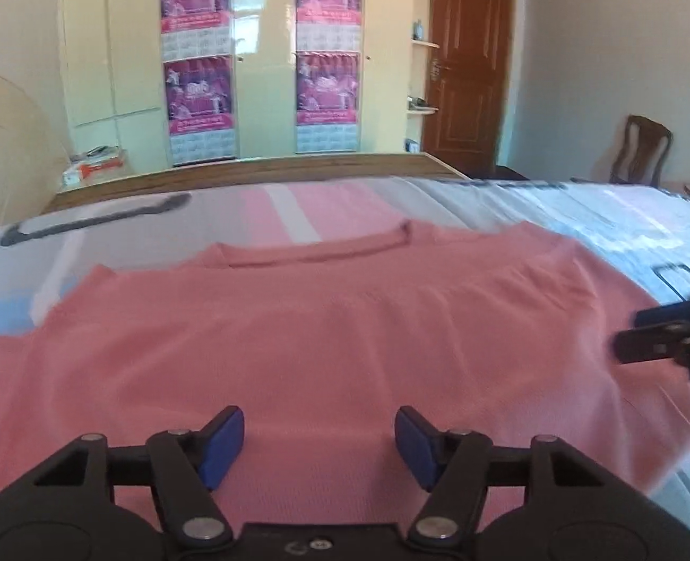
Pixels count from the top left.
- Say the depth of the glossy cream wardrobe seen at column 129, row 56. Report lengths in feet. Just the number. Answer "N/A" if you can't see it.
= 5.8
- Locate the pink shirt and estimate the distance from the camera (feet). Answer "N/A" if you can't see it.
= column 304, row 343, 0.7 ft
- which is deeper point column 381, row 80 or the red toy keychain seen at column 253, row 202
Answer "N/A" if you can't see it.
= N/A
- When you look at this photo, can you tell me which of the two, the wide bed seen at column 596, row 215 or point column 563, row 136, is positioned farther away from the camera that took it? Answer "N/A" if you can't see it.
= point column 563, row 136
